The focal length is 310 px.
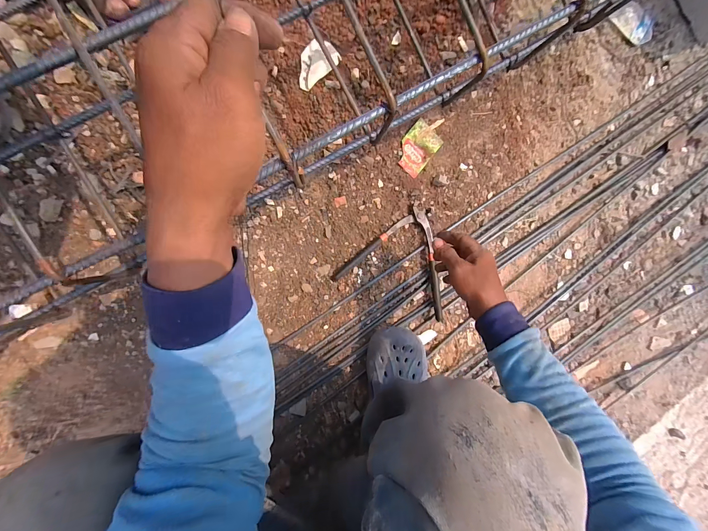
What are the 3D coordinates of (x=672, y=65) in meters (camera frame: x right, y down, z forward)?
(0.700, -0.441, 0.683)

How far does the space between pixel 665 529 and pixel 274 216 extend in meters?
0.566

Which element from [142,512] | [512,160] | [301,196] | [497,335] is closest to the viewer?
[142,512]

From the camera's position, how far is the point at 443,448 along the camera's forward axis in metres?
0.199

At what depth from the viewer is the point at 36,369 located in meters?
0.504

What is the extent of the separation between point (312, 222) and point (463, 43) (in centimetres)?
44.1

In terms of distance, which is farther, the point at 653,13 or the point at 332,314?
the point at 653,13

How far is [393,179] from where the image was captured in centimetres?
58.1

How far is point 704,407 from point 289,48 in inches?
44.90

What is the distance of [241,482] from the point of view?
0.754ft

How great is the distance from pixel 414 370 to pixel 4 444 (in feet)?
2.208

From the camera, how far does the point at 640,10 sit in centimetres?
65.1

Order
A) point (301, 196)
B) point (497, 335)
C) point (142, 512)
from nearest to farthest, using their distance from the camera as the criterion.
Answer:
1. point (142, 512)
2. point (497, 335)
3. point (301, 196)

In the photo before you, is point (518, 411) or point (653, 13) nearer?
point (518, 411)

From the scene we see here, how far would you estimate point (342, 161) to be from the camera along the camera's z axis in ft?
1.823

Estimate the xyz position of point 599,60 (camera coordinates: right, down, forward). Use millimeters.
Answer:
(517, -432, 654)

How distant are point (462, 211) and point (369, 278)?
22.4cm

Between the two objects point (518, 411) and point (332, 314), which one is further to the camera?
point (332, 314)

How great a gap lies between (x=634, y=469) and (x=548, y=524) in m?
0.197

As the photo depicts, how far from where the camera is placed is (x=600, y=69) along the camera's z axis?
65.4cm

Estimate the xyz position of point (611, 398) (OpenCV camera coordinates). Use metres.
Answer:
(0.552, 0.285, 0.666)

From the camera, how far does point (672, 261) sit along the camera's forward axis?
685 mm

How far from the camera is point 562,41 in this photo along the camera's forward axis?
0.636 meters
